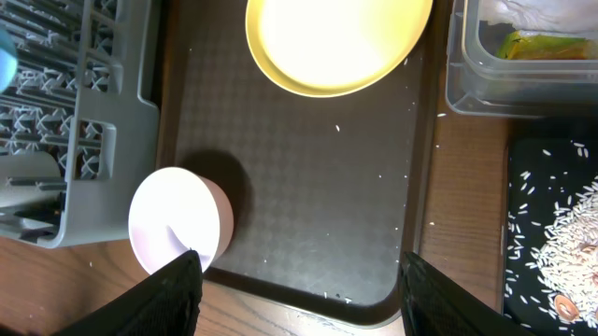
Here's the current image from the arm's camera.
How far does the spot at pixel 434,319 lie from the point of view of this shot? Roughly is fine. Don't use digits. Seventy-four millimetres
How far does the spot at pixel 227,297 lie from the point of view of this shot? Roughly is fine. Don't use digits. Three hundred forty-two millimetres
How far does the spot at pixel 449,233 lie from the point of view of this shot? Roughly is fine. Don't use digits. Two hundred sixty-seven millimetres
